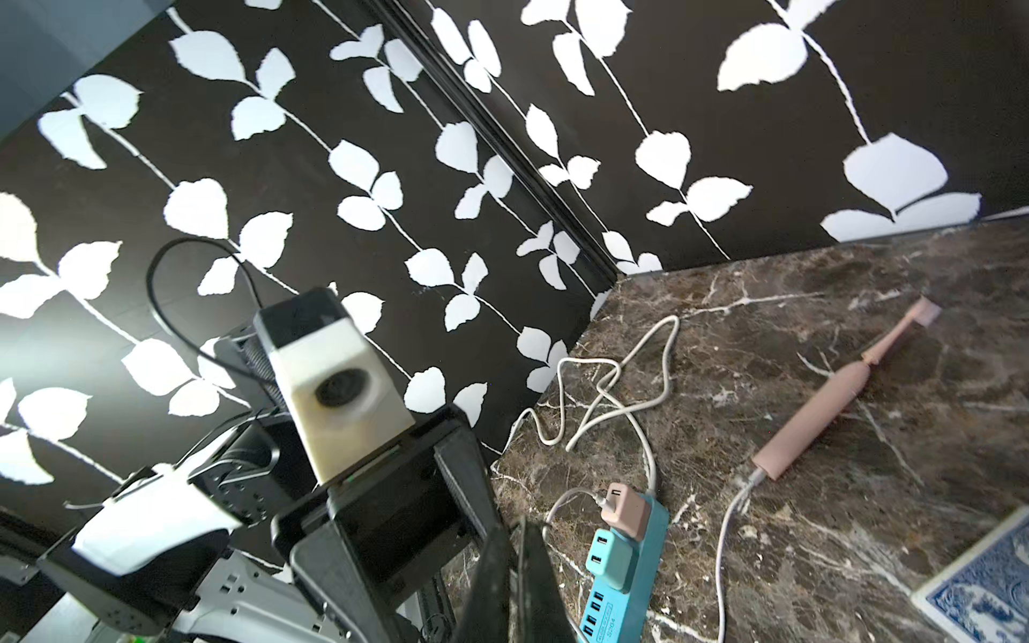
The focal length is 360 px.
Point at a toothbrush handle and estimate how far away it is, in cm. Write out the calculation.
Pixel: (844, 384)
Edge pixels: (763, 469), (865, 363)
Size in the image = √((865 - 763)² + (469 - 363)²) = 147 px
Actual size ≈ 13.7 cm
Distance from the camera = focal length · actual size / size in the image = 360 · 13.7 / 147 = 33.6 cm
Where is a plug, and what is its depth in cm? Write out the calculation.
Pixel: (609, 554)
Edge pixels: (589, 551), (629, 566)
Size in the image = √((629 - 589)² + (566 - 551)²) = 43 px
Actual size ≈ 4.2 cm
Distance from the camera = focal length · actual size / size in the image = 360 · 4.2 / 43 = 35.2 cm
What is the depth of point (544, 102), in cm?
66.2
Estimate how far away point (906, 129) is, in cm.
37.9
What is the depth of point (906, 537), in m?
0.272
